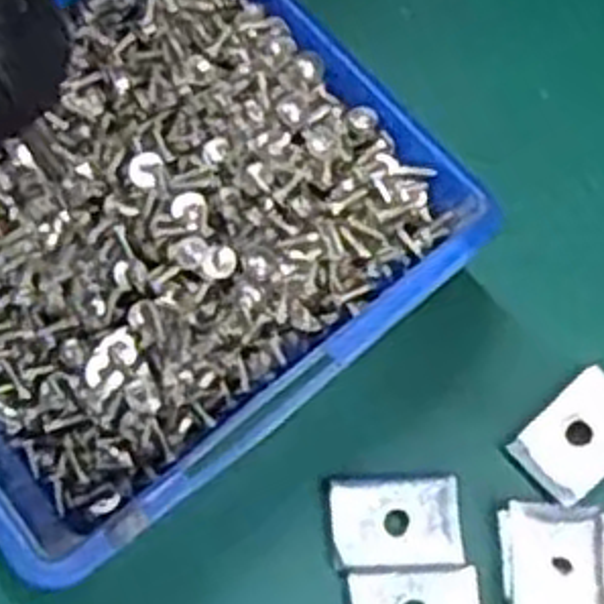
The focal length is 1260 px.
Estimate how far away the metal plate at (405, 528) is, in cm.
28.1
